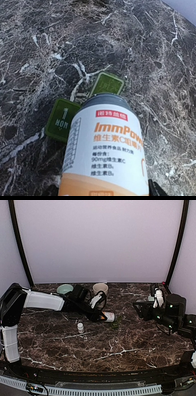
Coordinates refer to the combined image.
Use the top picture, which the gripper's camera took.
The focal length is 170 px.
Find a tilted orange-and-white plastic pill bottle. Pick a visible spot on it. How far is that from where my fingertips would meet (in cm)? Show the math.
Where the fingertips would meet: pixel (103, 192), depth ≈ 9.2 cm
Tilted orange-and-white plastic pill bottle: pixel (106, 150), depth ≈ 8.3 cm
Ahead = object depth − fingertip depth = 8.3 − 9.2 = -0.9 cm
Right of the fingertips ≈ 0.1 cm
Down from the fingertips ≈ -3.0 cm
Total distance = √(ahead² + right² + down²) = √((-0.9)² + 0.1² + (-3.0)²) = 3.1 cm
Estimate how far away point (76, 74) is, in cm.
21.3
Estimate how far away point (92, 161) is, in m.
0.079
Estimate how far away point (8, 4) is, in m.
0.226
